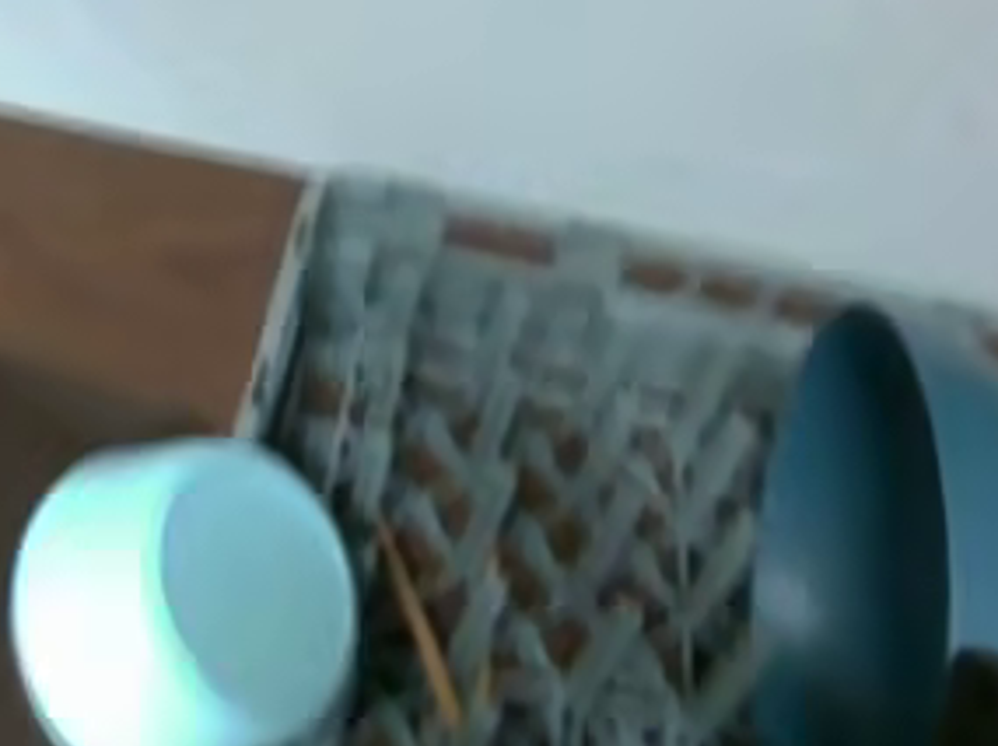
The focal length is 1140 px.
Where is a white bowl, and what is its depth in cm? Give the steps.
Position in the image: (180, 569)
Endpoints: (19, 650), (352, 583)
Span in the image = √((352 - 19)² + (650 - 583)²) = 340 px
Actual span ≈ 11.1 cm
Depth = focal length · actual span / span in the image = 1140 · 11.1 / 340 = 37.2 cm
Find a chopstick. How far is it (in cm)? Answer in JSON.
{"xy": [400, 569], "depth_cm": 51.0}
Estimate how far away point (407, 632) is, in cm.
50.1
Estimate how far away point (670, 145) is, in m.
0.66
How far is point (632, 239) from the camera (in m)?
0.57
